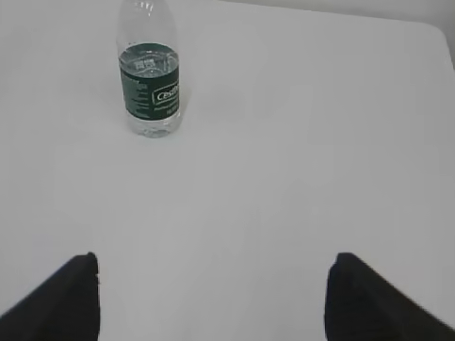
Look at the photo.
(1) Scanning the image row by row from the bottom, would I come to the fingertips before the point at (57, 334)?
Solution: no
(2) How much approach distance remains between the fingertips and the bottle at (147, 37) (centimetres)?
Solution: about 33.8 centimetres
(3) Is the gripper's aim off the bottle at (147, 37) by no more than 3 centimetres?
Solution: no
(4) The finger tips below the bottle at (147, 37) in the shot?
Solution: yes
